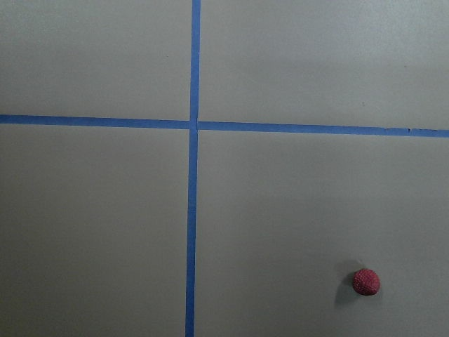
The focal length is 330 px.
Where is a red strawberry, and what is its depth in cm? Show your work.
Pixel: (365, 281)
Edge pixels: (353, 282), (379, 282)
Apparent size = 379 - 353 = 26 px
Actual size ≈ 2.9 cm
Distance = focal length · actual size / apparent size = 330 · 2.9 / 26 = 36.8 cm
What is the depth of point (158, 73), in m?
0.38
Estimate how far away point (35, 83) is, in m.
0.36
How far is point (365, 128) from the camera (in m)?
0.40
